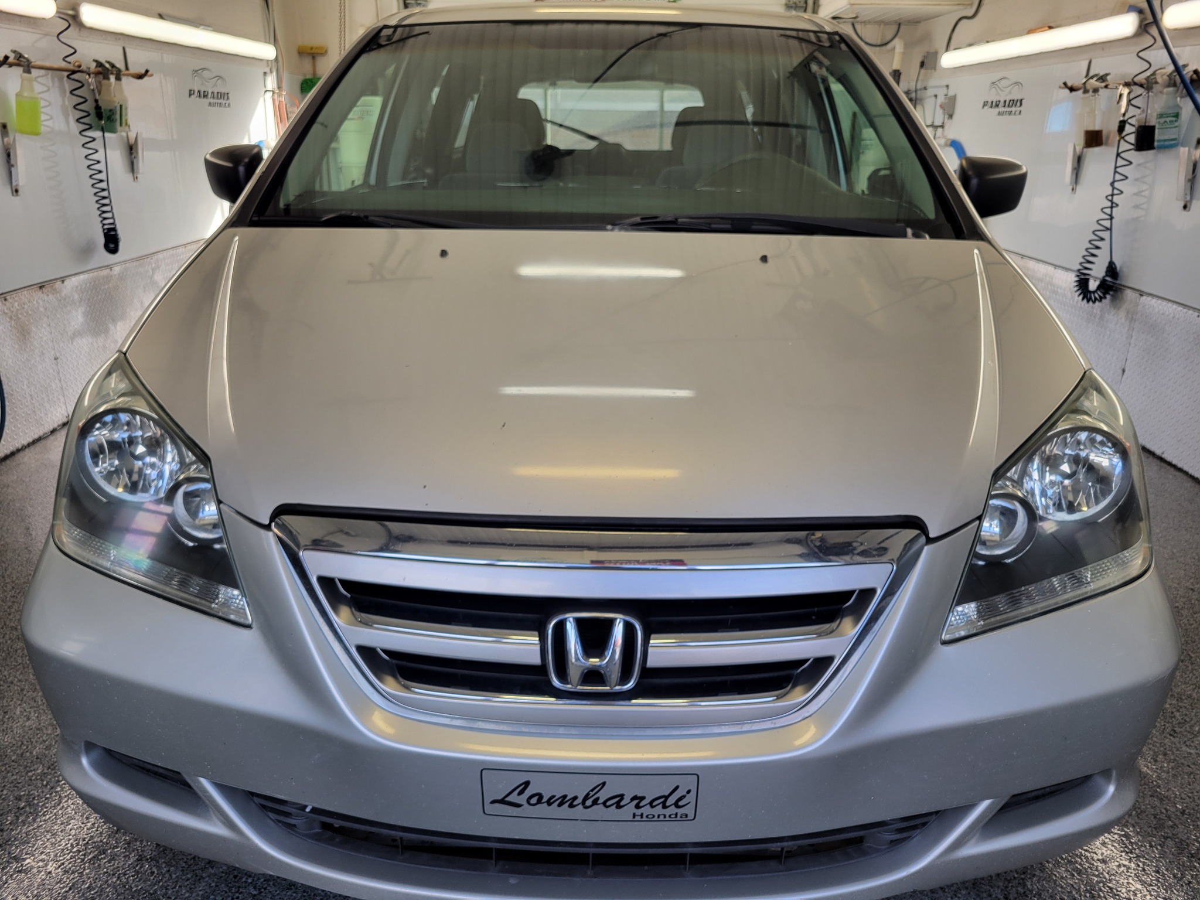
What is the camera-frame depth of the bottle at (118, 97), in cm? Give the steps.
Edges: (115, 64), (124, 132)
Actual span across the line of sight ≈ 33.2 cm
Span in pixels = √((124 - 115)² + (132 - 64)²) = 69 px
Focal length ≈ 900 px
Depth = focal length × actual span / span in pixels = 900 × 33.2 / 69 = 433.0 cm
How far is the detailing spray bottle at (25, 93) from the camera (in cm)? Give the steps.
Edges: (21, 52), (26, 134)
Actual span across the line of sight ≈ 33.7 cm
Span in pixels = √((26 - 21)² + (134 - 52)²) = 82 px
Depth = focal length × actual span / span in pixels = 900 × 33.7 / 82 = 369.9 cm
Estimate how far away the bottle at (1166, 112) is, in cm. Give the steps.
Edges: (1169, 75), (1167, 148)
Actual span across the line of sight ≈ 30.9 cm
Span in pixels = √((1169 - 1167)² + (148 - 75)²) = 73 px
Depth = focal length × actual span / span in pixels = 900 × 30.9 / 73 = 381.0 cm
